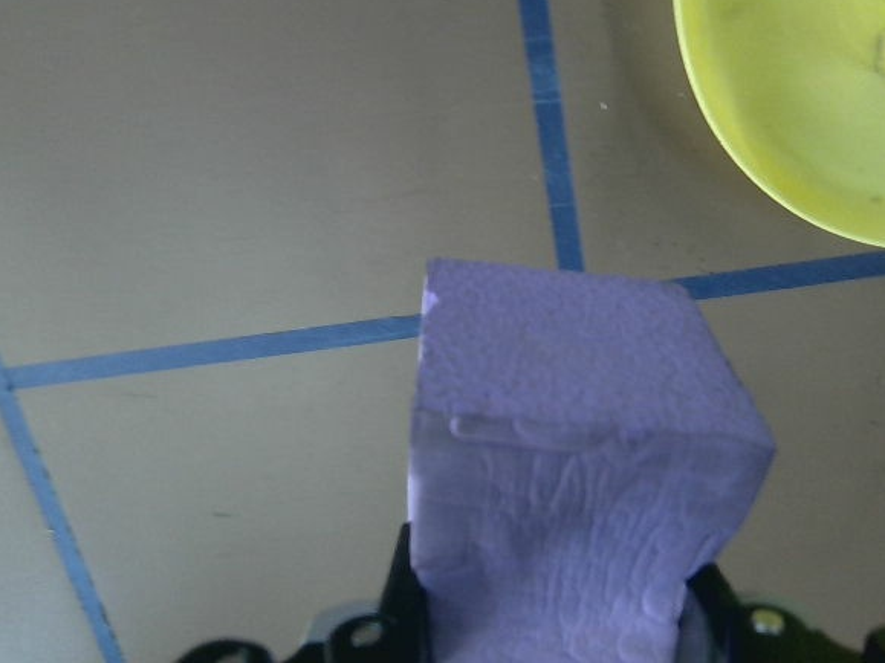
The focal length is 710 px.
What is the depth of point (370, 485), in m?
0.30
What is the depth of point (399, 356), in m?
0.28
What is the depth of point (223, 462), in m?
0.30
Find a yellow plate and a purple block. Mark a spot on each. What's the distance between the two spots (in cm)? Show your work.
Yellow plate: pixel (862, 150), depth ≈ 24.7 cm
Purple block: pixel (590, 452), depth ≈ 11.2 cm
Gap across the image ≈ 13.7 cm
Depth gap = 24.7 − 11.2 = 13.5 cm
Distance = √(gap across the image² + depth gap²) = √(13.7² + 13.5²) = 19.2 cm
